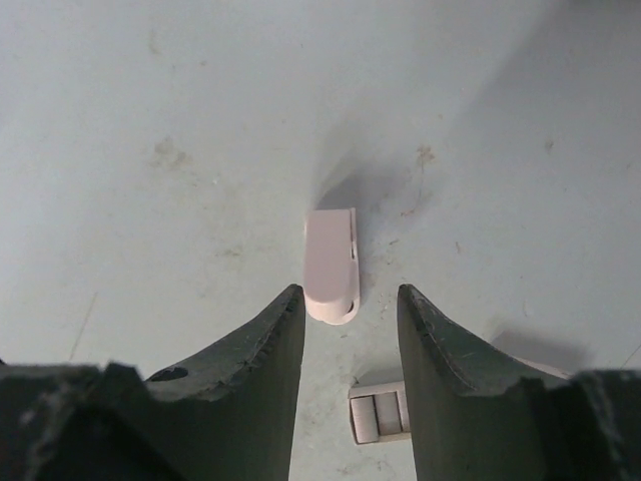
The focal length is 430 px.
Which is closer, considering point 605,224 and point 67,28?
point 605,224

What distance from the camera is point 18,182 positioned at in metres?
0.27

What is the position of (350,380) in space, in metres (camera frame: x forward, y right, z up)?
(0.256, 0.018, -0.083)

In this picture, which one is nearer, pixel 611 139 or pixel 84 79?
pixel 611 139

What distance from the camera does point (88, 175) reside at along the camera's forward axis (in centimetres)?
26.5

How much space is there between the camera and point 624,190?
233mm

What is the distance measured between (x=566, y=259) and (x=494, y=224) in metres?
0.05

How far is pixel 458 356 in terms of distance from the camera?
0.08 m

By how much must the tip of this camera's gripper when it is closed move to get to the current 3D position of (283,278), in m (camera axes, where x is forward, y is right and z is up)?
(0.108, -0.031, -0.004)

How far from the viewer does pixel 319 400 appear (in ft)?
0.85

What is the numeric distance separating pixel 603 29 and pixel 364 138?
147mm

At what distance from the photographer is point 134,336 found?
0.27m

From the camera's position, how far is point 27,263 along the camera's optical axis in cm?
27.2

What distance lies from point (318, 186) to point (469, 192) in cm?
8.6

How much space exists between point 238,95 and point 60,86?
0.11 meters

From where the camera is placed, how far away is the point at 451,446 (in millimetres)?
65

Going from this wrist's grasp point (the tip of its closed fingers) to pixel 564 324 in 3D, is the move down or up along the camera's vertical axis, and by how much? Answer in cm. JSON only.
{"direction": "down", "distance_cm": 3.1}

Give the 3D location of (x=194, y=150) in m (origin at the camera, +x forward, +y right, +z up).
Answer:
(0.257, -0.073, 0.052)

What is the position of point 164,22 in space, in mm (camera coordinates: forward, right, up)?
(254, -89, 126)

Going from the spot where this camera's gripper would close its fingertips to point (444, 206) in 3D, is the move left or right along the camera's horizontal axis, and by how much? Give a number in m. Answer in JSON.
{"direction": "right", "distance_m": 0.061}

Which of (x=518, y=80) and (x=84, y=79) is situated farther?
(x=84, y=79)

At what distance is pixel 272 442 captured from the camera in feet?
0.30

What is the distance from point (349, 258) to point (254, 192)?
0.271 feet

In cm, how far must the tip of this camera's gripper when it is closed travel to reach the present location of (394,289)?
10.7

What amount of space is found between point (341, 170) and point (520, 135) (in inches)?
4.10
